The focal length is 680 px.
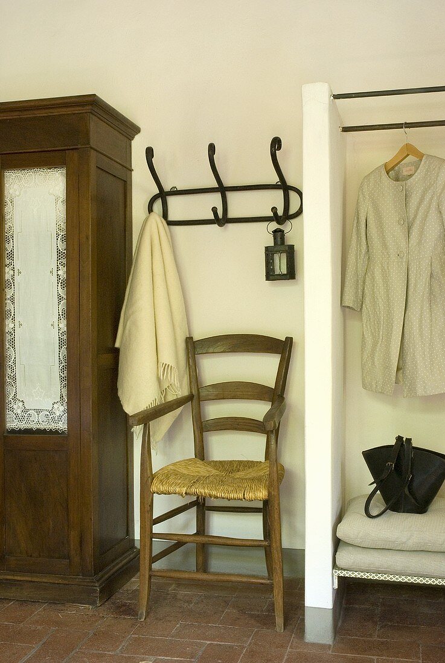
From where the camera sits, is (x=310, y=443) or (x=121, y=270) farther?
(x=121, y=270)

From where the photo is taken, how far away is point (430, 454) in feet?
8.16

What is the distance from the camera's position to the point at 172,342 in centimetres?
298

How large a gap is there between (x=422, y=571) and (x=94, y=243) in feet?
5.78

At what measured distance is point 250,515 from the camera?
3.10 m

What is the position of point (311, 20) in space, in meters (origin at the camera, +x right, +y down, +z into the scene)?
(0.40, -1.39, 3.03)

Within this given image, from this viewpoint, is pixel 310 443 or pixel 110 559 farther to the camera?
pixel 110 559

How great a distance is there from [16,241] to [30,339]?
417mm

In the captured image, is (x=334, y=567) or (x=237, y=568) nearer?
(x=334, y=567)

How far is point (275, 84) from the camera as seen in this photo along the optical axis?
10.1 feet

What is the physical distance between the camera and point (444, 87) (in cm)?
252

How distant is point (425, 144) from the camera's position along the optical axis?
291cm

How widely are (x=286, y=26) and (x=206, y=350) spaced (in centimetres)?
151

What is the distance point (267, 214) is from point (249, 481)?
123cm

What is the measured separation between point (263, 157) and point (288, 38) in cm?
54

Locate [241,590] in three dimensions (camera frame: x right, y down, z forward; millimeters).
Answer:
(81, 1090, 2852)

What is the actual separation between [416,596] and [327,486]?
785 millimetres

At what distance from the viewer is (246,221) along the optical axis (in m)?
3.09

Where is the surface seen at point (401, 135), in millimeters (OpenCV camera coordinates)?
(771, -842, 2916)

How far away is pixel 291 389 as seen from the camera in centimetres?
306

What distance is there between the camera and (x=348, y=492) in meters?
3.00
